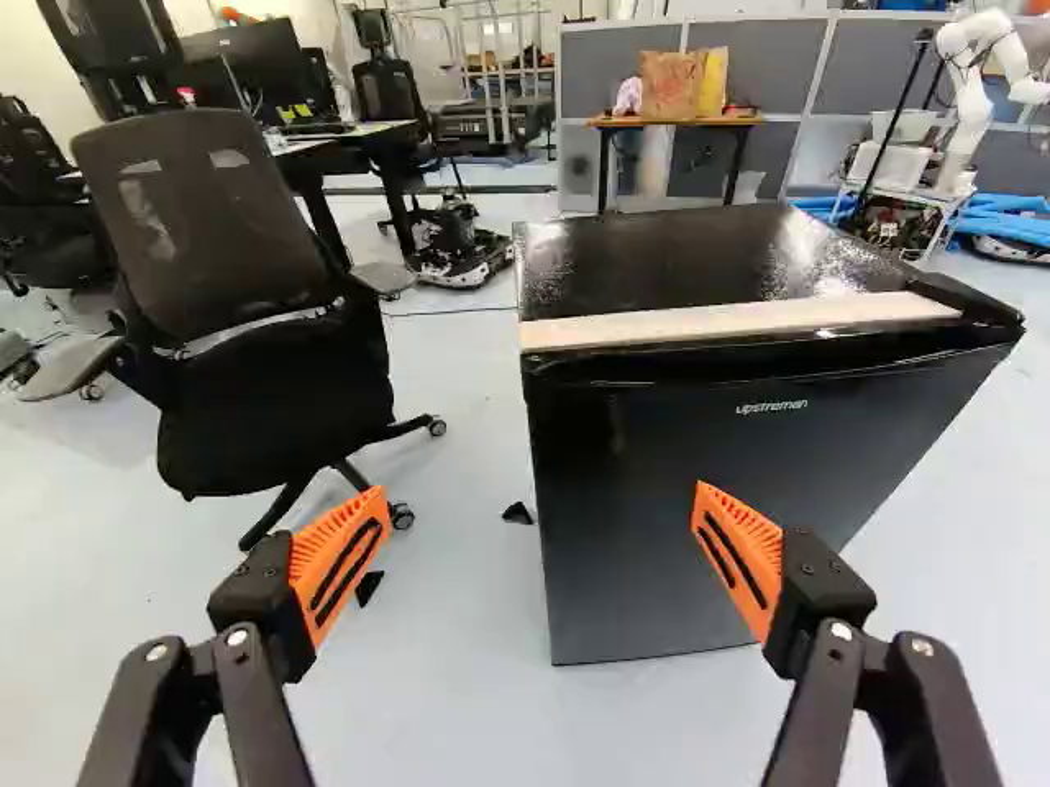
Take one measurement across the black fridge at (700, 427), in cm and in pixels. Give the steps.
Physical size ≈ 44.6 cm
Endpoints: (532, 445), (966, 400)
Apparent size = √((966 - 532)² + (445 - 400)²) = 436 px
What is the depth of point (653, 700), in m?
0.780
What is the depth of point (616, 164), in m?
3.032
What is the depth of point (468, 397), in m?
1.520
